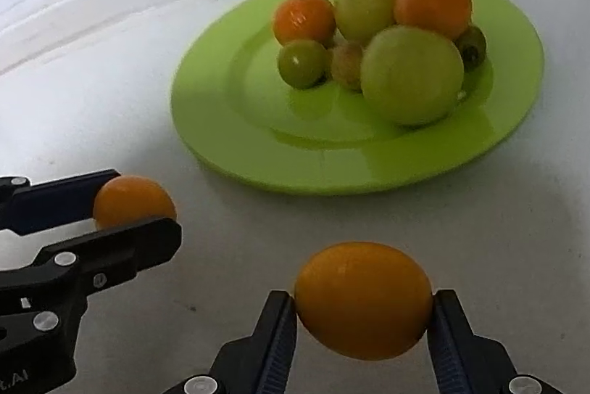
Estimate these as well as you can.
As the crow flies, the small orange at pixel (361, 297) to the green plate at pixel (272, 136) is 137 millimeters.
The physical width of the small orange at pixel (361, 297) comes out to 36 millimeters.
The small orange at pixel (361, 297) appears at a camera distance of 106 millimeters.
